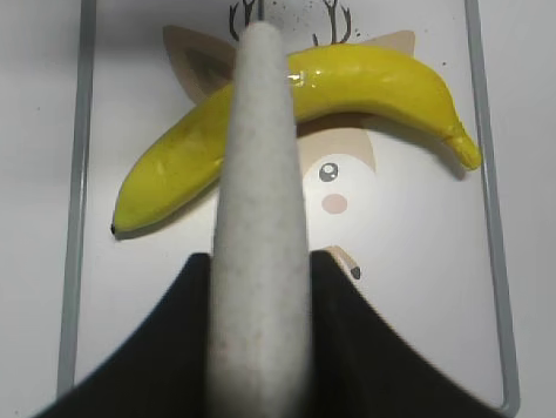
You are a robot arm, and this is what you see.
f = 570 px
The photo places pixel (173,397) at a depth of 7 centimetres.
A straight line from pixel (407,63) to pixel (534,220) would be 11 centimetres long.
The depth of pixel (534,220) is 31 centimetres.
Pixel (415,341) sits 29 centimetres from the camera.
From the viewpoint of this photo, pixel (24,8) is 31 centimetres away.
